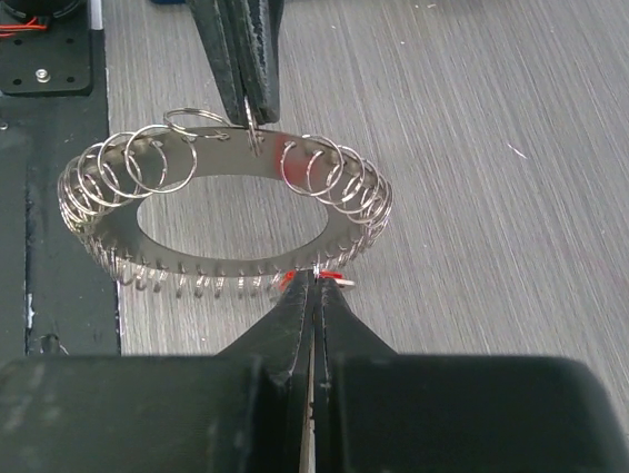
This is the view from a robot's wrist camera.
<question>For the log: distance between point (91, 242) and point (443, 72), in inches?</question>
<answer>15.1 in</answer>
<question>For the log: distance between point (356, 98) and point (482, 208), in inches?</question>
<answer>6.2 in</answer>
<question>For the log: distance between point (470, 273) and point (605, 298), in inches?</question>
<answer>5.2 in</answer>
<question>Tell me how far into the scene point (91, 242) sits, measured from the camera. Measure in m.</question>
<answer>0.178 m</answer>
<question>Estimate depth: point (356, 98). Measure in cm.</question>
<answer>41.2 cm</answer>
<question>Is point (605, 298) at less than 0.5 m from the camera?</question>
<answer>Yes</answer>
